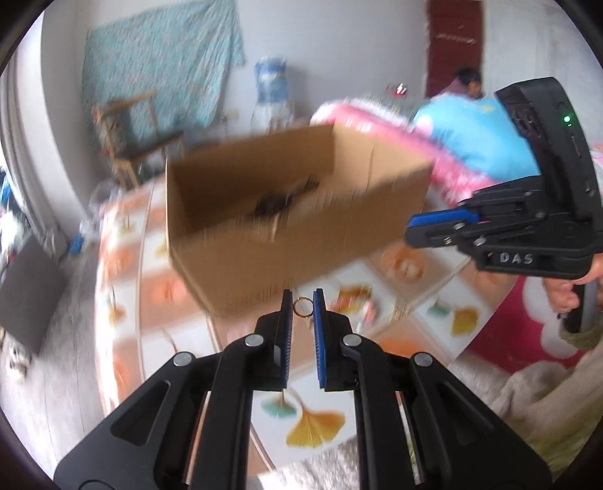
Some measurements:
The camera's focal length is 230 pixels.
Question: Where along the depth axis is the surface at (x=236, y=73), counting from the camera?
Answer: 145.5 cm

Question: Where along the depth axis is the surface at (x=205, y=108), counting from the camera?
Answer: 151.2 cm

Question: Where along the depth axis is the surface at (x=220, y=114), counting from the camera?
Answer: 162.1 cm

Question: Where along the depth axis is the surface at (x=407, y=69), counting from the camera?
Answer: 202.4 cm

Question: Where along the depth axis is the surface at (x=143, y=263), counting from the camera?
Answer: 28.7 cm

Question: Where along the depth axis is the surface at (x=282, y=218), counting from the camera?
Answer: 17.8 cm

